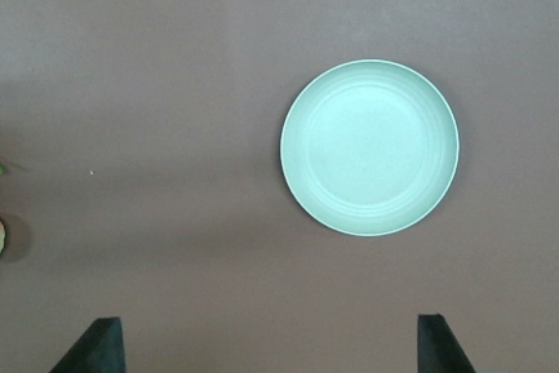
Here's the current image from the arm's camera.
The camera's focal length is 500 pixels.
> To pick up the pale green plate at 371,133, how wide is it across, in cm? Leave out the unit.
22.2
> the depth at the pale green plate at 371,133, in cm? Leave out the unit.
64.0
